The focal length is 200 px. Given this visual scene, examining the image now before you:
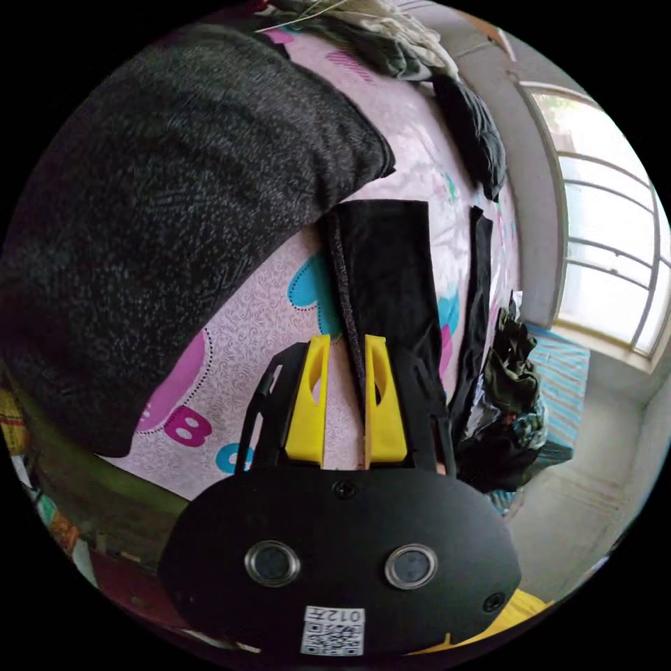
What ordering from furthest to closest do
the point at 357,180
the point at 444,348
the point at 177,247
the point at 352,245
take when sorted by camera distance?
1. the point at 444,348
2. the point at 352,245
3. the point at 357,180
4. the point at 177,247

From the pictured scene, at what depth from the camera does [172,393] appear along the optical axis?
0.137 m

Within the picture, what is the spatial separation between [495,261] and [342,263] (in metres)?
0.891

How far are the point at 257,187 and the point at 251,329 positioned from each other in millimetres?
121

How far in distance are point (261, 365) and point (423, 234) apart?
29.7 cm

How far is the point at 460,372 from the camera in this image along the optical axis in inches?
22.75

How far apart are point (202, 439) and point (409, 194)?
1.448 ft

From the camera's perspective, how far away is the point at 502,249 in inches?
29.57

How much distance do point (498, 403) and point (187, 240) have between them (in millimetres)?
1271

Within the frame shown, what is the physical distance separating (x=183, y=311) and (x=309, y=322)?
0.135 metres

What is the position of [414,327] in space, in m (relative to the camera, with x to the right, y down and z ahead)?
(0.126, -0.026, 0.315)

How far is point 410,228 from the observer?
254 mm

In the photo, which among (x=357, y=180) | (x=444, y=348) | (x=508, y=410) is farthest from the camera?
(x=508, y=410)

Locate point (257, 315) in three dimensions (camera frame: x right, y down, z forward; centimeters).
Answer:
(-7.6, -2.5, 17.5)

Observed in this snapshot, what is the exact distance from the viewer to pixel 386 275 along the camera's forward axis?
25.8 centimetres

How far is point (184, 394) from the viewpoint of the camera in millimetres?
144

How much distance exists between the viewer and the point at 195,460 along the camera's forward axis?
15.7cm

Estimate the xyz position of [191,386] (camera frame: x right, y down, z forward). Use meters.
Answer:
(-0.135, 0.040, 0.148)

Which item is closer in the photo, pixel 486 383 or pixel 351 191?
pixel 351 191

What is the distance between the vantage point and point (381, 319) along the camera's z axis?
27.1 centimetres

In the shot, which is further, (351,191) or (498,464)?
(498,464)

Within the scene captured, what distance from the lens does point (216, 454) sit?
172 millimetres

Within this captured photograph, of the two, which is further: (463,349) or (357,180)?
(463,349)
